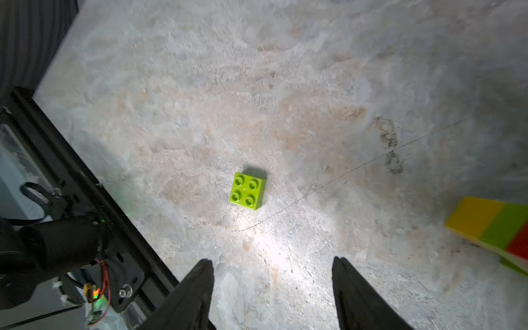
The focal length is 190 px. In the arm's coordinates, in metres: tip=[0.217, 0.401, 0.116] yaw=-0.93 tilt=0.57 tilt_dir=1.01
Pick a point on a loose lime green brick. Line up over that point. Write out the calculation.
Loose lime green brick: at (248, 190)
Spot straight below the gripper: (292, 219)
Error right in the picture ≈ -0.045 m
Error up in the picture ≈ 0.030 m
Picture right, in the arm's axes = (cos(yaw), sin(yaw)) = (cos(-0.93), sin(-0.93)) = (0.598, -0.802)
Picture up, in the arm's axes = (-sin(yaw), cos(yaw)) = (0.802, 0.598)
Move = error right * picture right + error up * picture up = -0.045 * (0.598, -0.802) + 0.030 * (0.802, 0.598) = (-0.003, 0.054) m
New position = tip + move = (0.217, 0.401) + (-0.003, 0.054) = (0.214, 0.455) m
Length of the move = sqrt((-0.003)^2 + 0.054^2) = 0.054 m
Lined up before the move (within 0.02 m)? 0.054 >= 0.02, so no
